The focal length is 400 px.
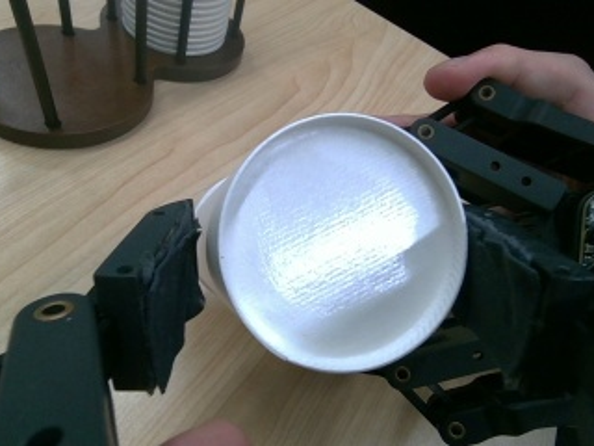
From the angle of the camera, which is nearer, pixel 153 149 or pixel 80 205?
pixel 80 205

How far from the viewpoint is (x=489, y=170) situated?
12.8 cm

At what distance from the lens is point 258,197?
0.310 ft

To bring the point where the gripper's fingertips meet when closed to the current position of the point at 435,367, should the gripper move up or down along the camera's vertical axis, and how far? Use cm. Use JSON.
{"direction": "down", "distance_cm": 3.6}

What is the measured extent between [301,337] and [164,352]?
2.9 cm

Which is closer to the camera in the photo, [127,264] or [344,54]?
[127,264]

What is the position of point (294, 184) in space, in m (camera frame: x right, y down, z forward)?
(-0.001, -0.009, 0.096)

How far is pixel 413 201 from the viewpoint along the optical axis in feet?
0.315

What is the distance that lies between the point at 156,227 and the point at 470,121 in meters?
0.106

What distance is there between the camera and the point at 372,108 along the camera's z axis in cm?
33.7

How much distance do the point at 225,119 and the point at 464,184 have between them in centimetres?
18.4

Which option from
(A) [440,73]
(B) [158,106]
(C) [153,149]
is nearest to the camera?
(A) [440,73]

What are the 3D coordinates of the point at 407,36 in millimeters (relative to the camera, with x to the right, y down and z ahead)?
(122, -207, 450)

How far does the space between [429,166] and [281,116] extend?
21.3 centimetres

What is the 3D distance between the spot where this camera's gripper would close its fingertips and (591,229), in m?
0.078

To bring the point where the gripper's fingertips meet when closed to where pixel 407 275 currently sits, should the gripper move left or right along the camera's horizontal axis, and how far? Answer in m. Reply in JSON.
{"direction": "right", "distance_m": 0.020}

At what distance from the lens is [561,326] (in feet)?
0.232

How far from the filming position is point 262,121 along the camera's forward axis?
0.284 metres

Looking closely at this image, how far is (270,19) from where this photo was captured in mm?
379

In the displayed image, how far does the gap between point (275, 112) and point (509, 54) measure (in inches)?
7.30

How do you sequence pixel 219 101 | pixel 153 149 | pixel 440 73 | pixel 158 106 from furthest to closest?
pixel 219 101, pixel 158 106, pixel 153 149, pixel 440 73

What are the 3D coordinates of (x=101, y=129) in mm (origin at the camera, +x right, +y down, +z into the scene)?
(-111, -53, 222)

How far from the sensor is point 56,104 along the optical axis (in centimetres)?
22.1

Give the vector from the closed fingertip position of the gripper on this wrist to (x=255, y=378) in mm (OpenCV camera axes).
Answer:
(-23, 61, 62)

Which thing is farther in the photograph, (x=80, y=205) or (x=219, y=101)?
(x=219, y=101)

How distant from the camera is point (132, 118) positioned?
23.8 centimetres

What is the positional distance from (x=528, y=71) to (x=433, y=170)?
0.224 ft
